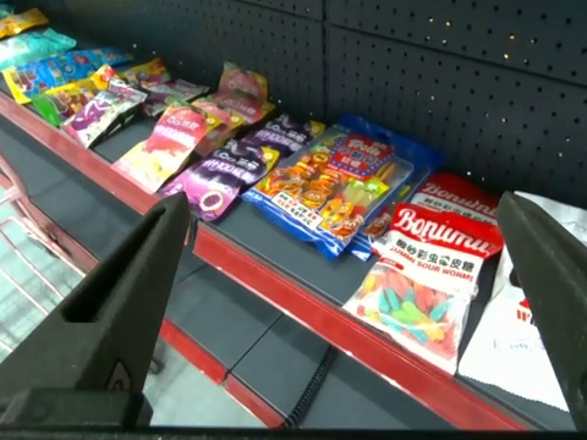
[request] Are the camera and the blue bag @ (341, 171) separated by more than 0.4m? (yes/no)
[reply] yes
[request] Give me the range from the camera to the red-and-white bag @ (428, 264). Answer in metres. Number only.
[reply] 0.430
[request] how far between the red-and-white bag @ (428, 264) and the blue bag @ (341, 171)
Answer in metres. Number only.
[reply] 0.185
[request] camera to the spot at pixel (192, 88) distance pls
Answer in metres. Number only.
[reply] 0.823
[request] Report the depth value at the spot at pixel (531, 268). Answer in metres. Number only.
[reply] 0.105
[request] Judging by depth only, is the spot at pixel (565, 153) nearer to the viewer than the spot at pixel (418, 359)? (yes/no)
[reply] no
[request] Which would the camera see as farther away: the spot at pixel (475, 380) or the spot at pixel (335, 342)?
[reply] spot at pixel (335, 342)
